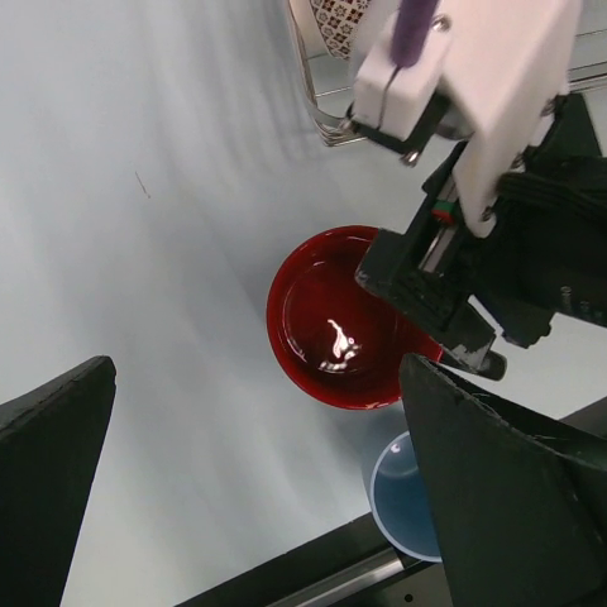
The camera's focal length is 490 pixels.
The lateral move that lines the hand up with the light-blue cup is four inches right.
